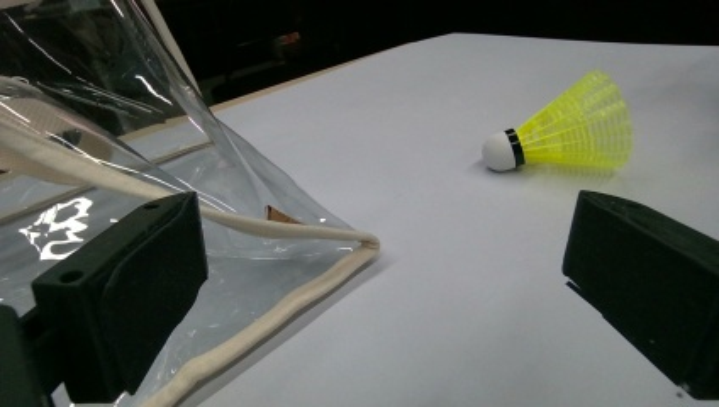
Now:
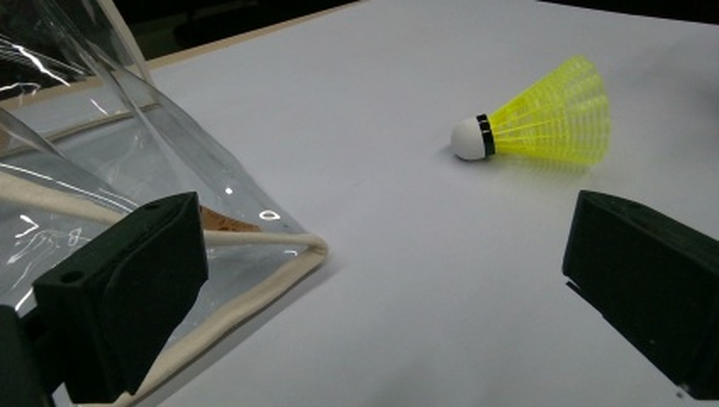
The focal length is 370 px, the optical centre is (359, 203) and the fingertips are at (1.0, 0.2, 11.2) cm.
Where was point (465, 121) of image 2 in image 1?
[494, 135]
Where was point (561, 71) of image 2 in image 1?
[580, 85]
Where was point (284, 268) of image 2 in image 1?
[342, 261]
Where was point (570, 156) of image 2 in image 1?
[597, 161]
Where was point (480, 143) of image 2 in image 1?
[510, 154]
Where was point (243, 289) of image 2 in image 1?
[307, 279]
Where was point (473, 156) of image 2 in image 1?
[505, 167]
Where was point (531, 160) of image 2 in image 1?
[560, 168]
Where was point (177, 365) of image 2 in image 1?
[245, 347]
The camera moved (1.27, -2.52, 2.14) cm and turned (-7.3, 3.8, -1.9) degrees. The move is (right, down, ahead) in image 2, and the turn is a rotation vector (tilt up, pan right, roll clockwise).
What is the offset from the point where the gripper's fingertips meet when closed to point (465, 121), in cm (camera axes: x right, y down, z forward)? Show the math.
Same point in image 1: (494, 135)
Lens distortion: small
With the camera's turn undone = (494, 135) rotated by (7.3, -3.8, 1.9) degrees = (473, 91)
Parallax in y = 91 - 121 = -30 px
Pixels from centre = 91 - 203 = -112 px
Depth = (focal length * move down - pixels from centre * move ahead) / parallax = (370 * (-2.52) - (-112) * 2.14) / (-30) = (-932.4 - (-239.68)) / (-30) = -692.72 / (-30) = 23.1 cm
Right of the camera = (x - centre x) * depth / focal length = (465 - 359) * 23.1 / 370 = 6.6 cm
Down from the camera = (y - centre y) * depth / focal length = (121 - 203) * 23.1 / 370 = -5.1 cm
From the fingertips = (right, down, depth) - fingertips = (6.6, -5.1, 23.1) - (1.0, 0.2, 11.2) = (5.6, -5.3, 11.9) cm
Between the fingers? no
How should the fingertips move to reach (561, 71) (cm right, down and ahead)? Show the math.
Same point in image 1: (580, 85)
Lens distortion: small
With the camera's turn undone = (580, 85) rotated by (7.3, -3.8, 1.9) degrees = (562, 43)
Parallax in y = 43 - 71 = -28 px
Pixels from centre = 43 - 203 = -160 px
Depth = (focal length * move down - pixels from centre * move ahead) / parallax = (370 * (-2.52) - (-160) * 2.14) / (-28) = (-932.4 - (-342.4)) / (-28) = -590 / (-28) = 21.1 cm
Right of the camera ≈ 11.7 cm
Down from the camera ≈ -7.6 cm
From the fingertips = (right, down, depth) - fingertips = (11.7, -7.6, 21.1) - (1.0, 0.2, 11.2) = (10.7, -7.8, 9.9) cm
Between the fingers? no
